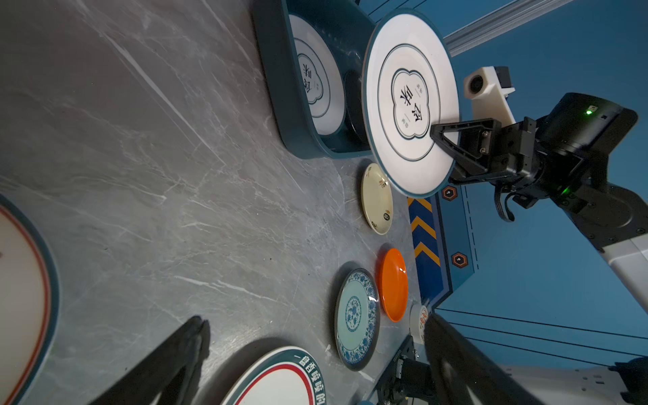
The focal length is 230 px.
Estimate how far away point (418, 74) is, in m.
0.260
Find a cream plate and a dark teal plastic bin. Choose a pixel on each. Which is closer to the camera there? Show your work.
Cream plate: pixel (376, 190), depth ≈ 54.0 cm
Dark teal plastic bin: pixel (345, 27), depth ≈ 43.2 cm
Compare the depths: 43.2 < 54.0
Answer: dark teal plastic bin
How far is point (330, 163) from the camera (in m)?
0.410
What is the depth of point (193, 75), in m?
0.238
